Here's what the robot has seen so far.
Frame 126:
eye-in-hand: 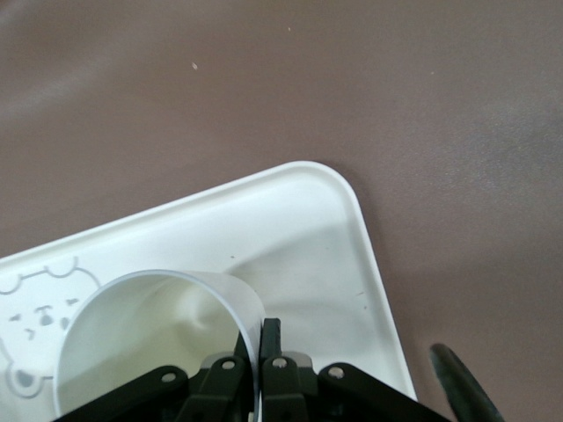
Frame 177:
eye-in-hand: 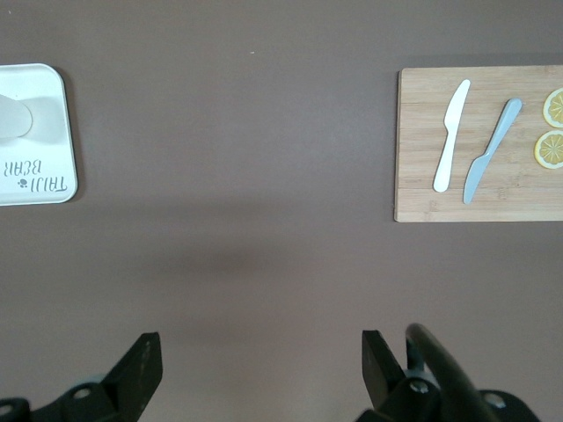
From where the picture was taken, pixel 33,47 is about 0.537 m away.
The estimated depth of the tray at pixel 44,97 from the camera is 0.543 m.
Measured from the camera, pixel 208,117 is 0.544 m away.
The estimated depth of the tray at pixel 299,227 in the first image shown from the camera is 0.206 m.
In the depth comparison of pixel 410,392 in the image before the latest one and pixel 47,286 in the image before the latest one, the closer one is pixel 410,392 in the image before the latest one.
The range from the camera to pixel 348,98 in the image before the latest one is 0.202 m.
